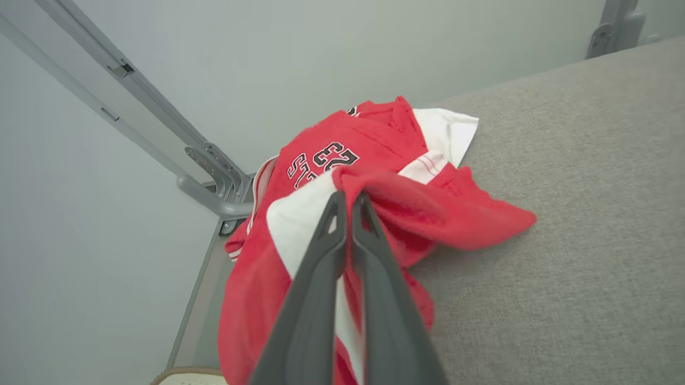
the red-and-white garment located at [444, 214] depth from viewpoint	6 inches
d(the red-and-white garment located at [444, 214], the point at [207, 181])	26 inches
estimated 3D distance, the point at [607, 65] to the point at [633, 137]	4 inches
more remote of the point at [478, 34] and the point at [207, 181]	the point at [207, 181]
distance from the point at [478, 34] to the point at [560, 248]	17 inches
